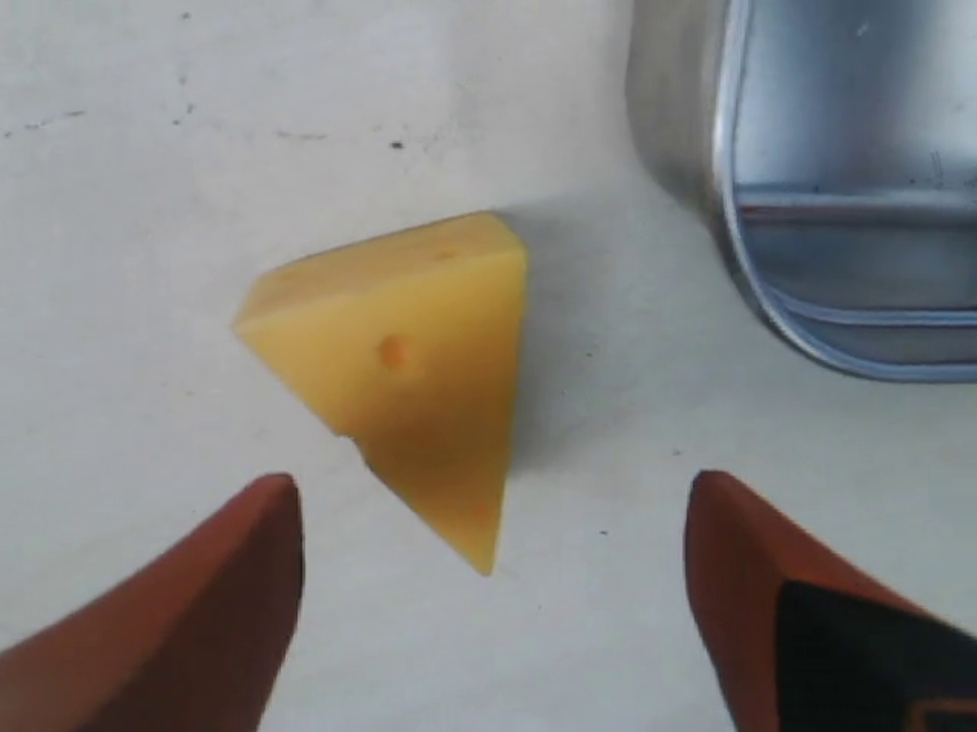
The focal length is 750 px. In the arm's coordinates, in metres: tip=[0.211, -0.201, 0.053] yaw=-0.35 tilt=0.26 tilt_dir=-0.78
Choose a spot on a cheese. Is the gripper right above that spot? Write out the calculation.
Cheese: pixel (405, 357)
Spot straight below the gripper: (467, 452)
Offset right in the picture ≈ -0.011 m
Offset up in the picture ≈ 0.021 m
Picture right, in the arm's axes = (cos(yaw), sin(yaw)) = (cos(-0.35), sin(-0.35)) = (0.939, -0.343)
Picture up, in the arm's axes = (-sin(yaw), cos(yaw)) = (0.343, 0.939)
Move = offset right × picture right + offset up × picture up = -0.011 × (0.939, -0.343) + 0.021 × (0.343, 0.939) = (-0.003, 0.023) m
Goal = tip + move = (0.211, -0.201) + (-0.003, 0.023) = (0.208, -0.178) m
Length of the move = √((-0.003)² + 0.023²) = 0.023 m
Lined up (within 0.02 m)? 0.023 ≥ 0.02, so no
